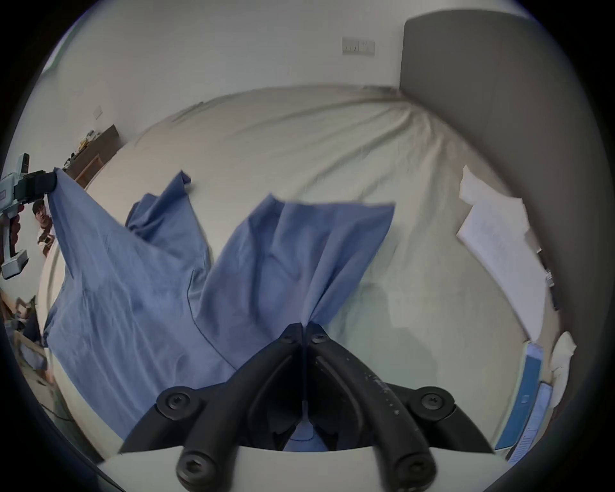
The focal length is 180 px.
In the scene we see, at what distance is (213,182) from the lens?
257 mm

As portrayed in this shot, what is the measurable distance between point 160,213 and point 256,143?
0.737ft

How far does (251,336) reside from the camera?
0.445 ft

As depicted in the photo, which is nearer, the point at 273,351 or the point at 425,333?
the point at 273,351

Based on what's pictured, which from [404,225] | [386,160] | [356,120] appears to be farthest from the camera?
[356,120]

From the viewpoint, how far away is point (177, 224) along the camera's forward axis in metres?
0.211

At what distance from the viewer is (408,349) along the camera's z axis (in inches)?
4.78

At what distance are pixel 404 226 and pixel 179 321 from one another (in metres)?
0.262

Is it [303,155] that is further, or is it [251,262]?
[303,155]

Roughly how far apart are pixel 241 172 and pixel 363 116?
0.358m

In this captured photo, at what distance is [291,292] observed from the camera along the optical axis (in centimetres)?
15.4

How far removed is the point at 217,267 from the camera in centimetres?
16.4

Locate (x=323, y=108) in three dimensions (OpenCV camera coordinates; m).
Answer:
(0.045, -0.405, 0.431)

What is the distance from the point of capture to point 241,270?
0.164m

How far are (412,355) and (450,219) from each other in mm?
178

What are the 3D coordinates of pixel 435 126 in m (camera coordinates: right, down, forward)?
(0.398, -0.377, 0.392)

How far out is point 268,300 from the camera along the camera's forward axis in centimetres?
15.4

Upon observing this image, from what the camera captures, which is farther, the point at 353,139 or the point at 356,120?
the point at 356,120

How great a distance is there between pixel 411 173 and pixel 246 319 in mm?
299

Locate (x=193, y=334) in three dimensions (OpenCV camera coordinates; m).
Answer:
(-0.107, 0.083, 0.136)

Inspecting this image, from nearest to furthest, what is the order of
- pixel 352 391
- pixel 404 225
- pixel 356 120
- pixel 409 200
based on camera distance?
pixel 352 391, pixel 404 225, pixel 409 200, pixel 356 120

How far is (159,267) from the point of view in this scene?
0.568 ft

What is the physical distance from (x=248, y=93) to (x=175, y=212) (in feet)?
3.081
